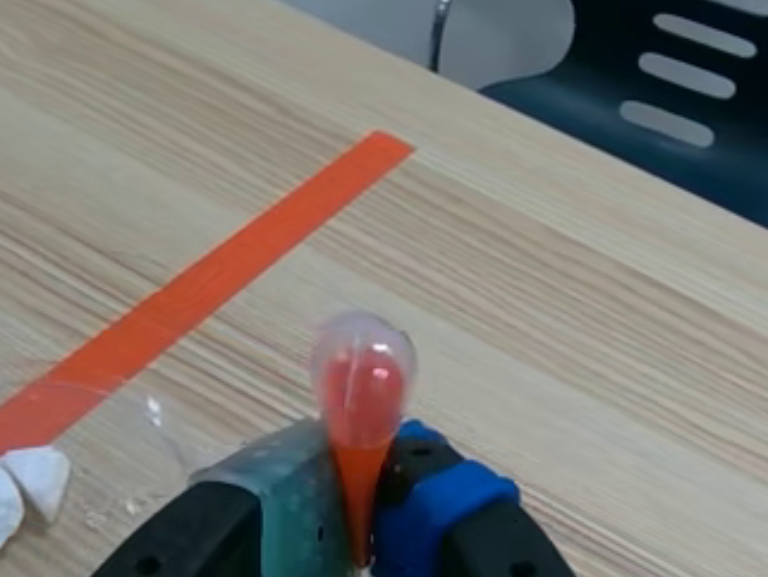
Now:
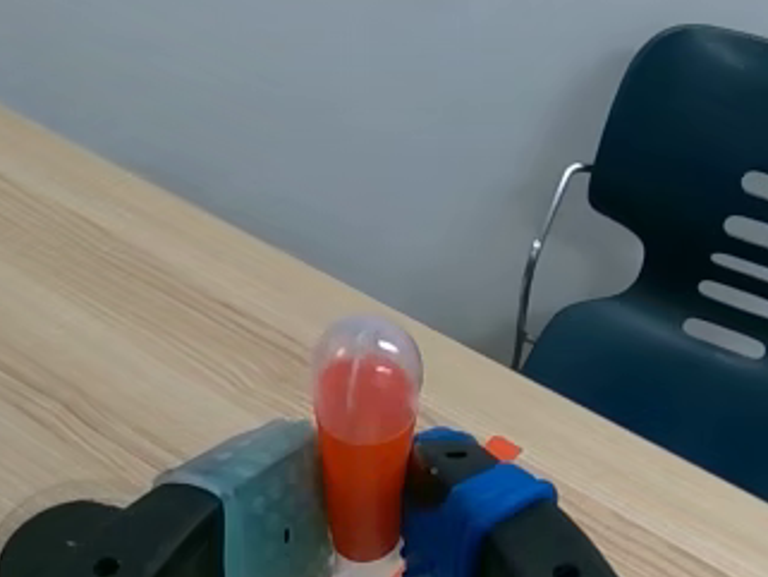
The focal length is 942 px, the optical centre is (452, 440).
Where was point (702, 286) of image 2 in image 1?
[642, 60]
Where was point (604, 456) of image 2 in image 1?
[532, 162]
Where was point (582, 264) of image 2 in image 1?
[502, 35]
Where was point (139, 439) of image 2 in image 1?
out of view
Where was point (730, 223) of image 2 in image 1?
out of view
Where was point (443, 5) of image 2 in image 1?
out of view
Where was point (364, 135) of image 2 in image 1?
out of view
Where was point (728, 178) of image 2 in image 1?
out of view
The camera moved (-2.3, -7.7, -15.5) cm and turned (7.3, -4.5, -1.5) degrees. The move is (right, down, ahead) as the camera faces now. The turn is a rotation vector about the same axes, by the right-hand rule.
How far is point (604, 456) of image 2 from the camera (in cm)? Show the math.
Same point in image 1: (532, 162)
Lens distortion: small
Corrected for the turn = (532, 162) rotated by (-7.3, 4.5, 1.5) degrees = (609, 289)
Disparity in y = 289 - 456 = -167 px
Pixels from centre = 289 - 440 = -151 px
Depth = (focal length * move down - pixels from centre * move ahead) / disparity = (942 * (-7.7) - (-151) * (-15.5)) / (-167) = (-7253.4 - 2340.5) / (-167) = -9593.9 / (-167) = 57.4 cm
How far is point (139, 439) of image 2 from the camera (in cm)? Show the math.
Same point in image 1: out of view, so can't triangulate
Depth ~ 51.6 cm
